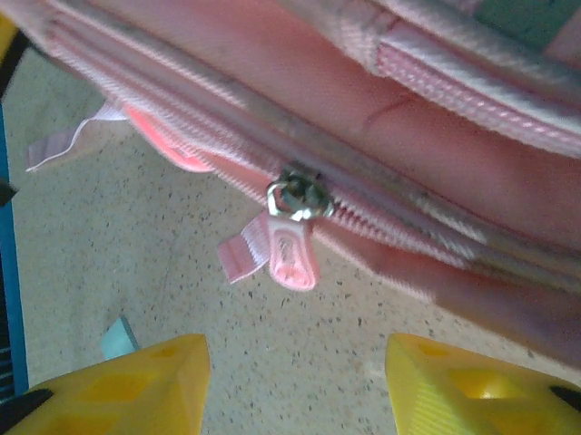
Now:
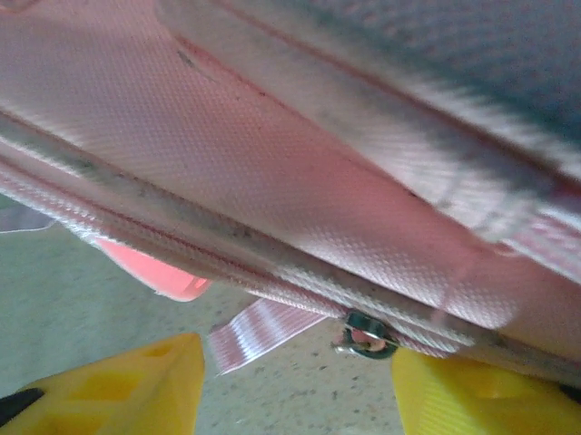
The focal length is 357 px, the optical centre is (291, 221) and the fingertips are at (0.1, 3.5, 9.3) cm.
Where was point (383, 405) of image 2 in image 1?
[408, 328]
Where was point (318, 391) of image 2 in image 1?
[343, 317]
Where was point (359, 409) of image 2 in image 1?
[384, 334]
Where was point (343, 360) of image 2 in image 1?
[368, 287]
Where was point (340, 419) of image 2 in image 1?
[366, 343]
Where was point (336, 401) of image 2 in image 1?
[361, 327]
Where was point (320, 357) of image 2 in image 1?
[345, 285]
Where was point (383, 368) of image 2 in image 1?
[408, 293]
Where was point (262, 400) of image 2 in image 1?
[289, 328]
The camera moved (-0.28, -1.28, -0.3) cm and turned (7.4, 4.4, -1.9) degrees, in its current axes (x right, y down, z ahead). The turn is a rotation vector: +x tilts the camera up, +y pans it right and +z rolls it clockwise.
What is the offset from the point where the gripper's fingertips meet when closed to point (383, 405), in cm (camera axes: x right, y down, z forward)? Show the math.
In image 1: (408, 328)
Lens distortion: small
Corrected for the turn = (408, 328) rotated by (-7.4, -4.4, 1.9) degrees = (379, 381)
Disparity in y = 381 - 405 = -24 px
Pixels from centre = 381 - 221 = 160 px
Depth = (focal length * move down - pixels from centre * move ahead) / disparity = (357 * (-1.28) - 160 * (-0.3)) / (-24) = (-456.96 - (-48)) / (-24) = -408.96 / (-24) = 17.0 cm
Right of the camera = (x - centre x) * depth / focal length = (383 - 291) * 17.0 / 357 = 4.4 cm
Down from the camera = (y - centre y) * depth / focal length = (405 - 221) * 17.0 / 357 = 8.8 cm
From the fingertips = (right, down, depth) - fingertips = (4.4, 8.8, 17.0) - (0.1, 3.5, 9.3) = (4.3, 5.3, 7.7) cm
Between the fingers? no
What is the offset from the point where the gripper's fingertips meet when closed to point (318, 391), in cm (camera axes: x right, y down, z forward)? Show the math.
In image 1: (343, 317)
Lens distortion: small
Corrected for the turn = (343, 317) rotated by (-7.4, -4.4, 1.9) degrees = (313, 369)
Disparity in y = 369 - 391 = -22 px
Pixels from centre = 369 - 221 = 148 px
Depth = (focal length * move down - pixels from centre * move ahead) / disparity = (357 * (-1.28) - 148 * (-0.3)) / (-22) = (-456.96 - (-44.4)) / (-22) = -412.56 / (-22) = 18.8 cm
Right of the camera = (x - centre x) * depth / focal length = (318 - 291) * 18.8 / 357 = 1.4 cm
Down from the camera = (y - centre y) * depth / focal length = (391 - 221) * 18.8 / 357 = 9.0 cm
From the fingertips = (right, down, depth) - fingertips = (1.4, 9.0, 18.8) - (0.1, 3.5, 9.3) = (1.3, 5.5, 9.5) cm
Between the fingers? no
